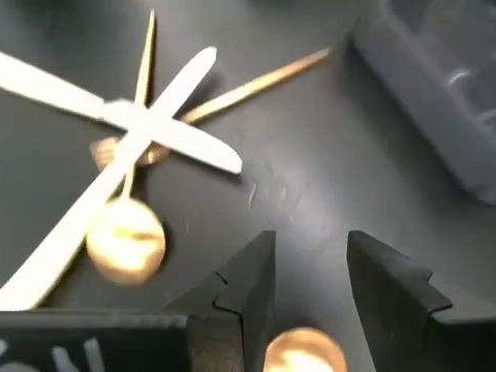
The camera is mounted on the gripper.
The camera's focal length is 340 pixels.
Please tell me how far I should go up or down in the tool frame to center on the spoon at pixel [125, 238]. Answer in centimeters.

down by 4.9 centimeters

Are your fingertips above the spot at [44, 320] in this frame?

yes

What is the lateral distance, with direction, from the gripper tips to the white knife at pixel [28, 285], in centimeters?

left by 16.6 centimeters

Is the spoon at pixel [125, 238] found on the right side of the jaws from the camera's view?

no

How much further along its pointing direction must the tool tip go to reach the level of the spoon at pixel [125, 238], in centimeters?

approximately 9.1 centimeters

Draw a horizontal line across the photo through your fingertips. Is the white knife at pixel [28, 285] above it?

no

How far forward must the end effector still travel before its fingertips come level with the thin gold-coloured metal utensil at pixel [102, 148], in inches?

approximately 5.4 inches

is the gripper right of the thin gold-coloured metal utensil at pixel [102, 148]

yes

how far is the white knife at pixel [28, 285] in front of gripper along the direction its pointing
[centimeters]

approximately 7.0 centimeters

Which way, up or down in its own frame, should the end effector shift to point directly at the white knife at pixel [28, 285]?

down

